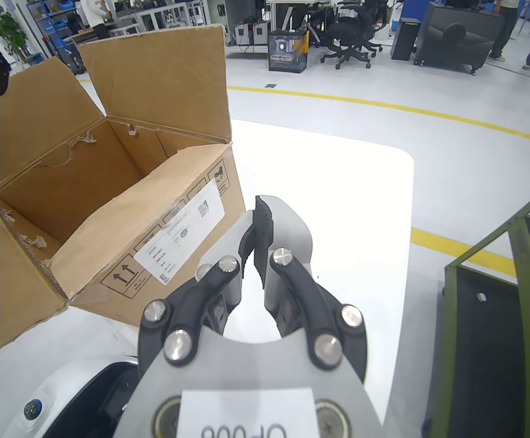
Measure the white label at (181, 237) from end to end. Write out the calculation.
True size ≈ 12.3 cm
Edges: (148, 271), (220, 199)
Apparent size = √((220 - 148)² + (271 - 199)²) = 102 px
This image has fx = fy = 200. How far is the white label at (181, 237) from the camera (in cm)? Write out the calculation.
Distance = focal length × true size / apparent size = 200 × 12.3 / 102 = 24.1 cm
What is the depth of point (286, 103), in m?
2.078
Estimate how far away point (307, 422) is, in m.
0.045
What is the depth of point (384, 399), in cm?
20.8
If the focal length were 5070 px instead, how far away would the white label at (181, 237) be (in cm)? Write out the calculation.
Distance = focal length × true size / apparent size = 5070 × 12.3 / 102 = 611.4 cm
